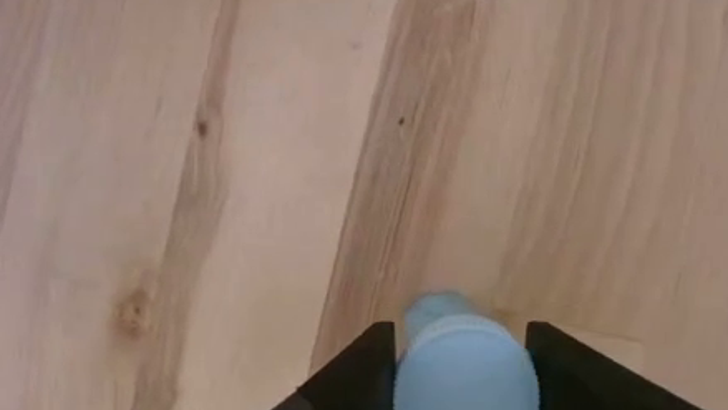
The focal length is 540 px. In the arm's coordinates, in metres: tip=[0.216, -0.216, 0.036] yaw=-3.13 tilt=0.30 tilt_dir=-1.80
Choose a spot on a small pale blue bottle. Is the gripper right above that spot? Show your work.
Small pale blue bottle: pixel (466, 397)
Where the gripper would land: (458, 347)
Offset right in the picture ≈ -0.001 m
Offset up in the picture ≈ -0.007 m
Picture right, in the arm's axes = (cos(yaw), sin(yaw)) = (cos(-3.13), sin(-3.13)) = (-1.000, -0.012)
Picture up, in the arm's axes = (-sin(yaw), cos(yaw)) = (0.012, -1.000)
Move = offset right × picture right + offset up × picture up = -0.001 × (-1.000, -0.012) + (-0.007) × (0.012, -1.000) = (0.001, 0.007) m
New position = tip + move = (0.216, -0.216) + (0.001, 0.007) = (0.217, -0.209) m
Distance to move = √(0.001² + 0.007²) = 0.007 m
Lined up (within 0.02 m)? 0.007 < 0.02, so yes
